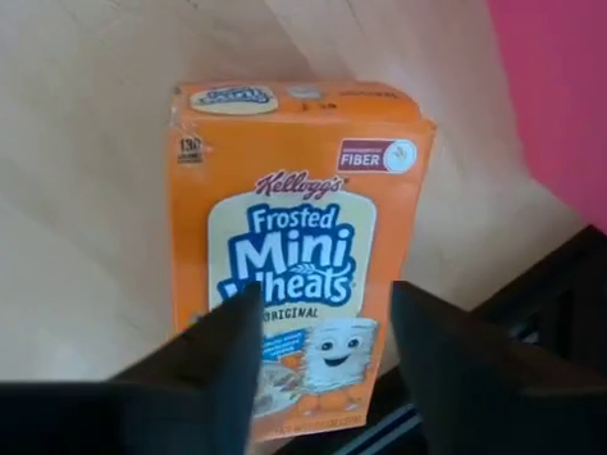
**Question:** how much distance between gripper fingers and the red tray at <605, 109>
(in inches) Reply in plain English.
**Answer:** The Euclidean distance from the gripper fingertips to the red tray at <605, 109> is 3.2 inches.

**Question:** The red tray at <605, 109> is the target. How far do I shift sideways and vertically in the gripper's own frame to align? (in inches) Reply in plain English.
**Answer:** The alignment correction needed for the red tray at <605, 109> in the tool frame is 2.6 inches to the right and 1.9 inches up.

